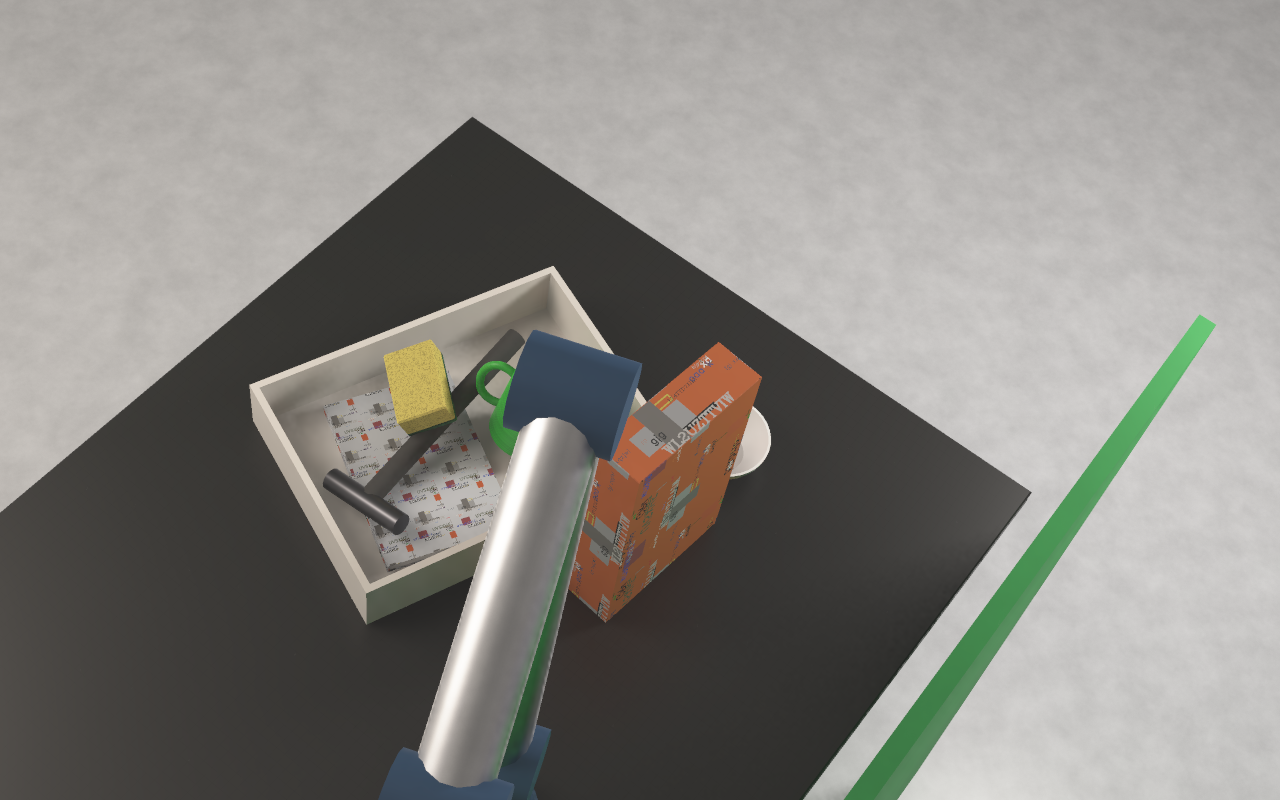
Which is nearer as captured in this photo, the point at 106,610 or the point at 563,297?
the point at 106,610

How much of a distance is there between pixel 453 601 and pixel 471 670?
72.2 cm

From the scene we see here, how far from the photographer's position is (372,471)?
2.052 metres

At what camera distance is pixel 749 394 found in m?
1.843

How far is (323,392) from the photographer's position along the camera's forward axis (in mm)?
2107

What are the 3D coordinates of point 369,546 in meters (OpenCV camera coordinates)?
(-0.307, 0.166, 2.013)

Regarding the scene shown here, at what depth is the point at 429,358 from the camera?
6.678 ft

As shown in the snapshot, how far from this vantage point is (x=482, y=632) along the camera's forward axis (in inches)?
50.43

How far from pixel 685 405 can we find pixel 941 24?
2231 mm

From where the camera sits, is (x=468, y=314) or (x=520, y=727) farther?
(x=468, y=314)

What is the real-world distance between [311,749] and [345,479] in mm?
315

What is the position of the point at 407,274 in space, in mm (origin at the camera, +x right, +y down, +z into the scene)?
(-293, -158, 2235)

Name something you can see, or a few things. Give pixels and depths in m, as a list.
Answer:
- sponge (420, 388): 2.022 m
- box (663, 480): 1.804 m

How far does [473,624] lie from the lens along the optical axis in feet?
4.218

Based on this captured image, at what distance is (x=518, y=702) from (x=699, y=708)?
2.263 ft

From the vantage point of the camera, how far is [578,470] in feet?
4.314

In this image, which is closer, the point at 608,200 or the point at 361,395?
the point at 361,395

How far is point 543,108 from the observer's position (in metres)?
3.519
